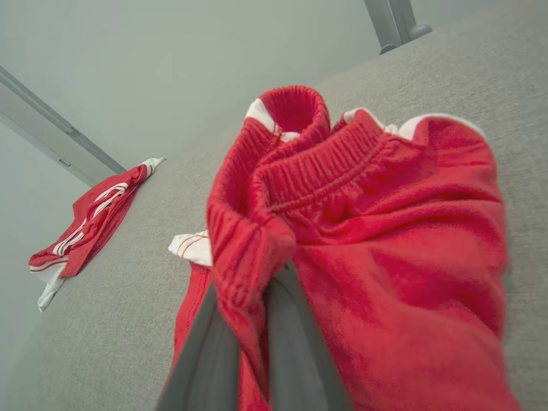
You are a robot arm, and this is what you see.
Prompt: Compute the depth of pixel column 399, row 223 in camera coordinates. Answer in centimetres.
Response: 11.5 centimetres.

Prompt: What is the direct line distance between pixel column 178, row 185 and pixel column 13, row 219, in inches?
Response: 28.6 inches.

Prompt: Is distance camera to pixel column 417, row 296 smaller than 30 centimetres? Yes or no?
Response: Yes.

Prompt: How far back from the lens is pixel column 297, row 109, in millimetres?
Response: 127 millimetres.

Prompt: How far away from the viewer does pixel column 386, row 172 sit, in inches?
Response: 4.7 inches.

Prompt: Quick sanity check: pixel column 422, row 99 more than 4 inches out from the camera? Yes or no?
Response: Yes.

